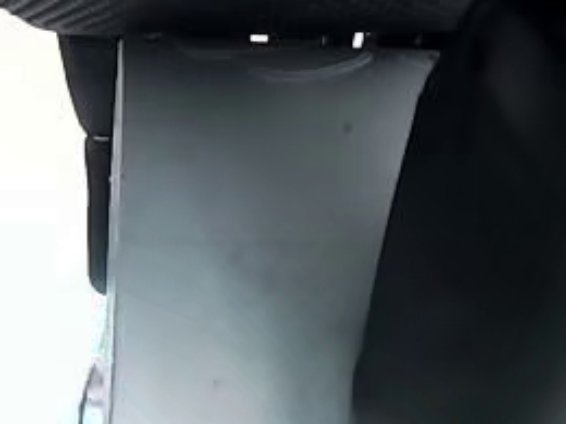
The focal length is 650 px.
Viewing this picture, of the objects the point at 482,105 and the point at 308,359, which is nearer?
the point at 482,105

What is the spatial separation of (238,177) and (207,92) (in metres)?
0.012

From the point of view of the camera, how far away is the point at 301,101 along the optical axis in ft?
0.276

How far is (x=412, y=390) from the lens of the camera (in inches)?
2.73

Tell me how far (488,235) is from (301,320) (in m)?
0.037

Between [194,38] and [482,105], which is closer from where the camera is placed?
[482,105]

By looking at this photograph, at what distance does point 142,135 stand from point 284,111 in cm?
1.9

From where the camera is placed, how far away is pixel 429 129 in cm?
6.4

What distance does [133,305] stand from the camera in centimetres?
8.9

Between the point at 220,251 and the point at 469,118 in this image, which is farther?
the point at 220,251

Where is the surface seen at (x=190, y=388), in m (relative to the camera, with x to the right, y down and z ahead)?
(-0.013, 0.025, 0.091)

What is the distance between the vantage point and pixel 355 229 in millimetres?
85

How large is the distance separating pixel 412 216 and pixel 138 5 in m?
0.037

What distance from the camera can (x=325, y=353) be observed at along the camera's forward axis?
0.088m

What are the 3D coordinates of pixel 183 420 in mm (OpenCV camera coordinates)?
(-14, 30, 92)

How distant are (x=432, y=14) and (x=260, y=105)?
23 millimetres

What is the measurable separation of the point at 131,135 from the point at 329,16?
3.0cm

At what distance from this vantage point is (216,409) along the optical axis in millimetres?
92

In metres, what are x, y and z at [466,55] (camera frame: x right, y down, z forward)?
(0.016, -0.013, 0.057)

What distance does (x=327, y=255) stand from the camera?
86mm

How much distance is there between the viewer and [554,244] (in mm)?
49
